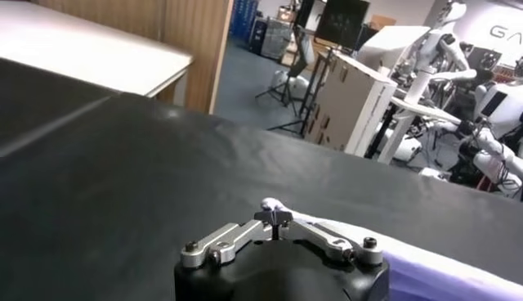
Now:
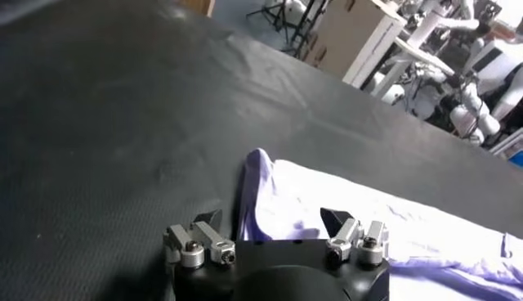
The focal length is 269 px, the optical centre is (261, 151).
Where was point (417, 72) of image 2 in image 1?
[427, 124]
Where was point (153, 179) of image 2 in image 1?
[123, 279]
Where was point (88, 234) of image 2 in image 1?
out of view
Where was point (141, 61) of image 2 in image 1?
[131, 163]
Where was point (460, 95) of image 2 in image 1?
[476, 141]
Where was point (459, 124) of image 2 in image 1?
[487, 170]
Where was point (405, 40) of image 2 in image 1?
[402, 98]
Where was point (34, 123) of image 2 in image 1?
[19, 236]
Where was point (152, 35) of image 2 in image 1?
[145, 137]
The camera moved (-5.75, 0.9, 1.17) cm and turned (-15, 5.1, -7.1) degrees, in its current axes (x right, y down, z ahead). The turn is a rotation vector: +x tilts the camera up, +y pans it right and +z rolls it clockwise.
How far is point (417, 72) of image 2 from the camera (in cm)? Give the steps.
In image 1: (427, 124)
Lens distortion: small
With the camera's turn undone = (427, 124) rotated by (15, -5.1, 7.1) degrees = (409, 73)
Shift in x = 409 - 417 = -8 px, too small to triangulate
Depth ≈ 208.3 cm
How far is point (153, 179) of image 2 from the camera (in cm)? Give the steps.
In image 1: (123, 279)
Lens distortion: small
With the camera's turn undone = (123, 279) rotated by (15, -5.1, 7.1) degrees = (93, 187)
Shift in x = 93 - 153 = -60 px
Pixels from centre = 93 - 261 = -168 px
Depth = (focal length · move right - pixels from centre · move ahead) / shift = (269 · (-5.75) - (-168) · 1.17) / (-60) = (-1546.75 - (-196.56)) / (-60) = -1350.19 / (-60) = 22.5 cm
